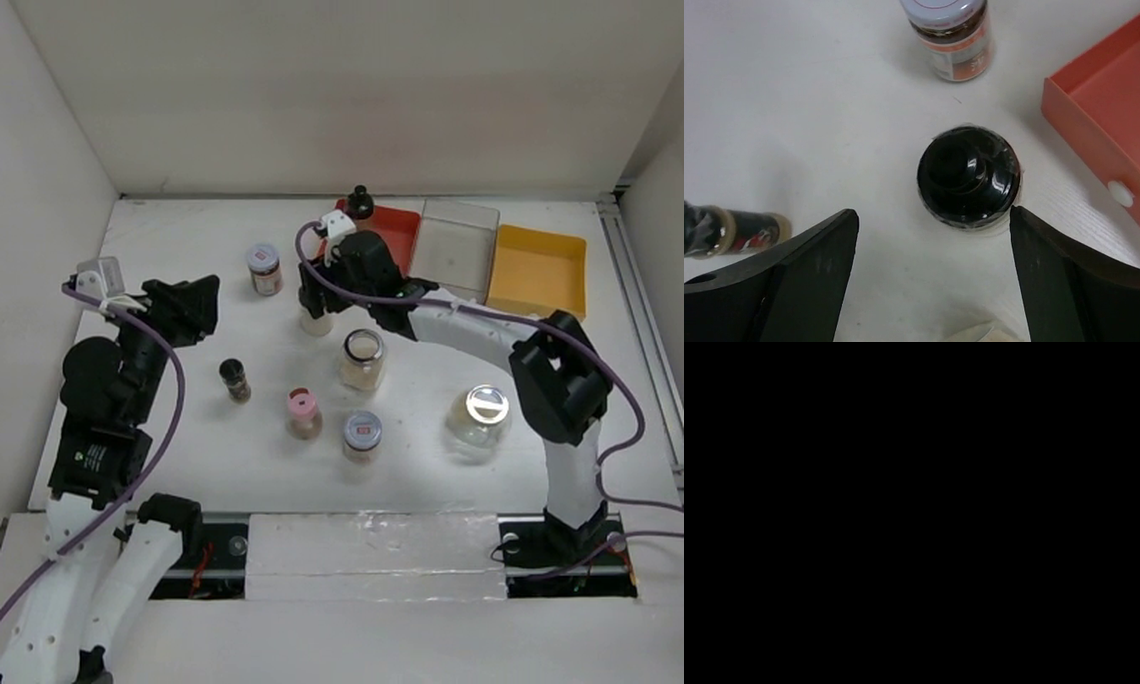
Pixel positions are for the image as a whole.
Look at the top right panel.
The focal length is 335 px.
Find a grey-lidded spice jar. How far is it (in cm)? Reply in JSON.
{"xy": [948, 17], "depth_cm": 22.1}
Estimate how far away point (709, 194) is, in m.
0.344
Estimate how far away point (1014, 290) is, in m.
0.265
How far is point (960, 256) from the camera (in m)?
0.279
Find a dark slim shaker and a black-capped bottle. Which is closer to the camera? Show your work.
Dark slim shaker: pixel (732, 230), depth ≈ 25.2 cm
Black-capped bottle: pixel (967, 177), depth ≈ 14.8 cm
Compare the depths: 14.8 < 25.2
Answer: black-capped bottle
